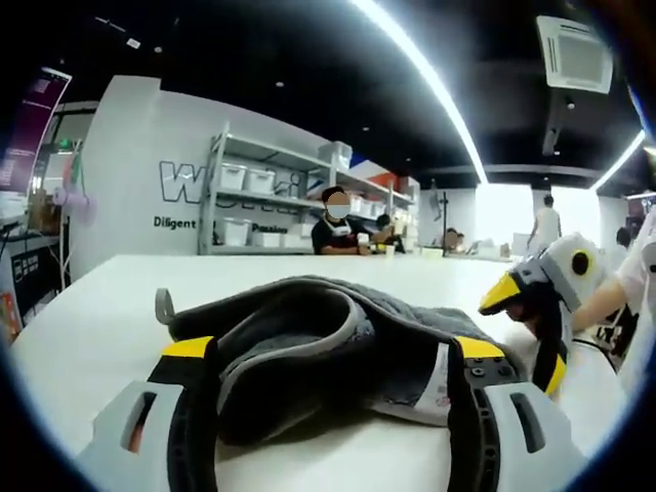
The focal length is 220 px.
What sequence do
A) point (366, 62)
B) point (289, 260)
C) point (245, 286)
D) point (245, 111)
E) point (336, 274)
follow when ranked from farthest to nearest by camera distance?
point (245, 111)
point (366, 62)
point (289, 260)
point (336, 274)
point (245, 286)

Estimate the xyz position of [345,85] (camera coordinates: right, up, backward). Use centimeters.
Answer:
(17.7, 205.8, -223.8)

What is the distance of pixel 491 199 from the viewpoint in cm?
458.6

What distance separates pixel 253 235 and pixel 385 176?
12.419ft

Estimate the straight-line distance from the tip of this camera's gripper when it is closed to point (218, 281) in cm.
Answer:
40.9

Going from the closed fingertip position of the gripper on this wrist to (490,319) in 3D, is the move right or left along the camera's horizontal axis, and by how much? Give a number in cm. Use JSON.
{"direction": "right", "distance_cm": 27.5}

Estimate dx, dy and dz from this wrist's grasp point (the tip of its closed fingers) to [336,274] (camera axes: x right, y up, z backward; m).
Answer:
(0.017, -0.038, -0.559)

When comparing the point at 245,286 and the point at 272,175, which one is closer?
the point at 245,286

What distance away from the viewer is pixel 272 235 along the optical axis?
241.3 centimetres

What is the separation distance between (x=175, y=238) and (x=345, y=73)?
2.799m

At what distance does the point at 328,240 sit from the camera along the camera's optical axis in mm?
1910

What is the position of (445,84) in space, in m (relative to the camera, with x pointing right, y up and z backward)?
(1.501, 2.141, -1.994)

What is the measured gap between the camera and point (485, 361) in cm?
6.5

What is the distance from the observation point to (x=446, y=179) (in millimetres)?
5301

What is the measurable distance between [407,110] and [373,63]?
1.141m

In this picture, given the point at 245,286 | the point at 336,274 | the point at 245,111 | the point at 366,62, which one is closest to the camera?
the point at 245,286

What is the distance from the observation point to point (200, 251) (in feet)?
7.424

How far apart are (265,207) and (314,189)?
92.6cm

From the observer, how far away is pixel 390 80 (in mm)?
2093

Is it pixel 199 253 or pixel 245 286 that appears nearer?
pixel 245 286

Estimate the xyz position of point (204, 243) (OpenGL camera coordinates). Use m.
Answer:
(-1.440, 0.031, -2.160)

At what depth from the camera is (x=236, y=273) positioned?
55.6 cm

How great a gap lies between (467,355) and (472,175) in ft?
20.745

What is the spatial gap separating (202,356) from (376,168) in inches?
205.00

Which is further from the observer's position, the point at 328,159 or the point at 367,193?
the point at 367,193

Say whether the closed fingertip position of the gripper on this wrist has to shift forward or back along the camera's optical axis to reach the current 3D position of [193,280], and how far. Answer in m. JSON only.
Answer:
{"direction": "forward", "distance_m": 0.294}

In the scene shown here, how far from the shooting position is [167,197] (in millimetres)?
1922
